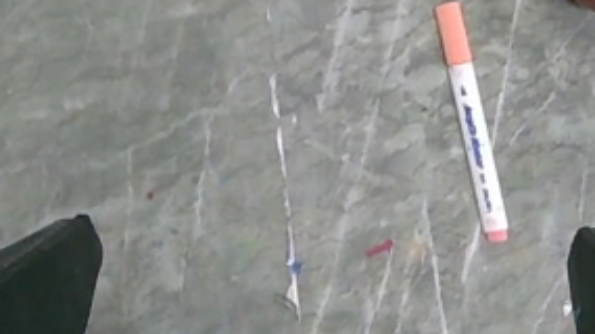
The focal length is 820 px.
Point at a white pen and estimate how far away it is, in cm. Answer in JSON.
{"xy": [458, 55], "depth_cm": 40.5}
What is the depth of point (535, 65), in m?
0.443
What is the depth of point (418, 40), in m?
0.395
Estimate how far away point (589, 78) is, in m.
0.470
